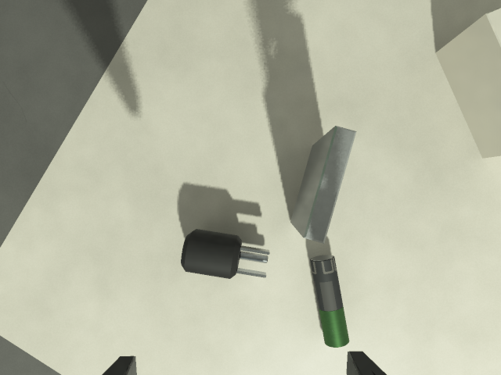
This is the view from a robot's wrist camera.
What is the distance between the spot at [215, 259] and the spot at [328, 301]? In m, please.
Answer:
about 0.07m
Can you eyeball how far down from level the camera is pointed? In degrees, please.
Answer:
about 88 degrees
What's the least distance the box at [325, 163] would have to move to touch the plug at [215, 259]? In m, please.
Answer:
about 0.02m
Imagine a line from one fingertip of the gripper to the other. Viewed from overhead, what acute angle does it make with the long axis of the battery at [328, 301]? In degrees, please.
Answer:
about 81 degrees
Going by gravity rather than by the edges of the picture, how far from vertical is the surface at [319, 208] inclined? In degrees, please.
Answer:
about 90 degrees
